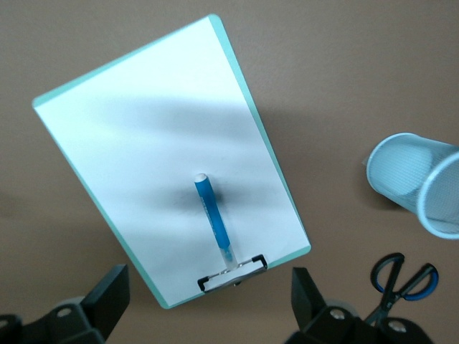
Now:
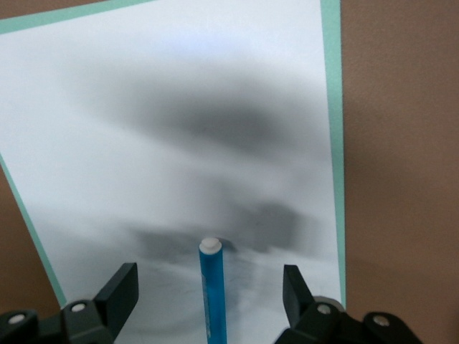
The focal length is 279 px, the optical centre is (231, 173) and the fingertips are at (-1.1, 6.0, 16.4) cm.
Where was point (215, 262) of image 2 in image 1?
[205, 185]
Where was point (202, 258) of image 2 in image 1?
[197, 186]
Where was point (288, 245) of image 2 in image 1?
[244, 165]
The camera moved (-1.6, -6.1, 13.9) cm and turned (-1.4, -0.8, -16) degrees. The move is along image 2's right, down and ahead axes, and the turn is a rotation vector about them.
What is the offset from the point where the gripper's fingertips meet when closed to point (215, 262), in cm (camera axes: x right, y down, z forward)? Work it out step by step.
In image 1: (205, 185)
Lens distortion: small
Without the rotation = (205, 185) rotated by (1.4, 0.8, 16) degrees = (208, 171)
Parallax in y = 171 - 262 = -91 px
Pixels from centre = 171 - 173 = -2 px
Depth = (focal length * move down - pixels from centre * move ahead) / parallax = (279 * (-6.1) - (-2) * 13.9) / (-91) = (-1701.9 - (-27.8)) / (-91) = -1674.1 / (-91) = 18.4 cm
Right of the camera = (x - centre x) * depth / focal length = (215 - 231) * 18.4 / 279 = -1.1 cm
Down from the camera = (y - centre y) * depth / focal length = (262 - 173) * 18.4 / 279 = 5.9 cm
Offset = (right, down, depth) - fingertips = (-1.1, 5.9, 18.4) - (-1.1, 6.0, 16.4) = (0.0, -0.1, 2.0) cm
Between the fingers? no
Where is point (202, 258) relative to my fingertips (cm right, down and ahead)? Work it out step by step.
In image 1: (197, 186)
Lens distortion: small
Without the rotation = (197, 186) rotated by (1.4, 0.8, 16) degrees = (200, 170)
Parallax in y = 170 - 258 = -88 px
Pixels from centre = 170 - 173 = -3 px
Depth = (focal length * move down - pixels from centre * move ahead) / parallax = (279 * (-6.1) - (-3) * 13.9) / (-88) = (-1701.9 - (-41.7)) / (-88) = -1660.2 / (-88) = 18.9 cm
Right of the camera = (x - centre x) * depth / focal length = (202 - 231) * 18.9 / 279 = -2.0 cm
Down from the camera = (y - centre y) * depth / focal length = (258 - 173) * 18.9 / 279 = 5.8 cm
Offset = (right, down, depth) - fingertips = (-2.0, 5.8, 18.9) - (-1.1, 6.0, 16.4) = (-0.9, -0.2, 2.5) cm
Between the fingers? no
